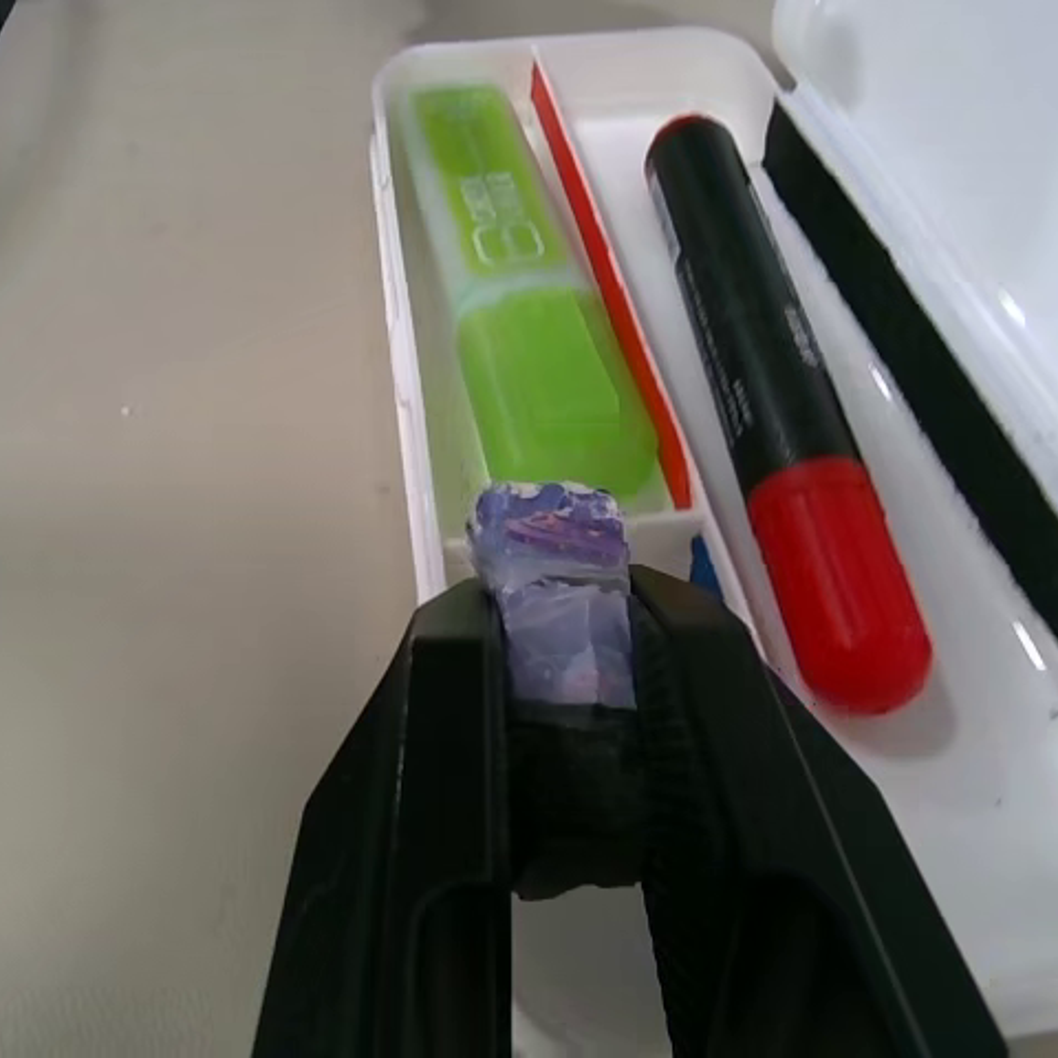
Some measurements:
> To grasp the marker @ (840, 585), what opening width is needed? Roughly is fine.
roughly 2 cm
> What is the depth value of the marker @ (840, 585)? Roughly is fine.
roughly 13 cm
